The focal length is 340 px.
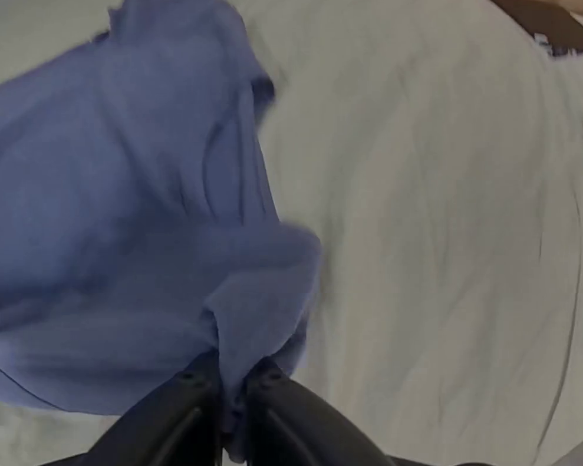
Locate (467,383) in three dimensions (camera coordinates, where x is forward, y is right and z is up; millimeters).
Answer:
(200, 124, -102)

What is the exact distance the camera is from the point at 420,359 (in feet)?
0.680

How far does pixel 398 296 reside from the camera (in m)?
0.225

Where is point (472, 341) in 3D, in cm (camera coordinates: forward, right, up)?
(21.1, 13.0, -7.6)

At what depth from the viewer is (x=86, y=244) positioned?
0.232 m

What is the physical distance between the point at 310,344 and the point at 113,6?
56.6 cm

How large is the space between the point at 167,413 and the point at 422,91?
1.122 feet

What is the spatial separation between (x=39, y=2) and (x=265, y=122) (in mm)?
696

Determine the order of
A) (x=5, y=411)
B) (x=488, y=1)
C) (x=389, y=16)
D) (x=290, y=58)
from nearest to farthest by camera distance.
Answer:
1. (x=5, y=411)
2. (x=290, y=58)
3. (x=389, y=16)
4. (x=488, y=1)

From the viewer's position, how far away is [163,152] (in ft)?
0.850

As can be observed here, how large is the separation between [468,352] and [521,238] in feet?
0.354

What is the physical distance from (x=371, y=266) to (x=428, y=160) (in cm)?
11.1

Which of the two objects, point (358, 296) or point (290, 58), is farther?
point (290, 58)

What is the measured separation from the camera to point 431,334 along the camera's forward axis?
21.4 cm

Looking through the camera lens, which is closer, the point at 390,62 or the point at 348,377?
the point at 348,377

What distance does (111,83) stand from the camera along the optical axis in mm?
301

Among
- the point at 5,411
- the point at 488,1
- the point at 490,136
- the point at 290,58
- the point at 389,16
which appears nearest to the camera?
the point at 5,411

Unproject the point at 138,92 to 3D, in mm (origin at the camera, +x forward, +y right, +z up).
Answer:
(295, -151, 143)

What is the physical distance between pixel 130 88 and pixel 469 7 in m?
0.502

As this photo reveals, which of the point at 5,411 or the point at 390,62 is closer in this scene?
the point at 5,411

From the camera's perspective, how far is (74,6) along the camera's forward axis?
431mm

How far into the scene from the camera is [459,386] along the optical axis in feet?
0.653

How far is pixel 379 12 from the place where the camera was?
0.374 metres
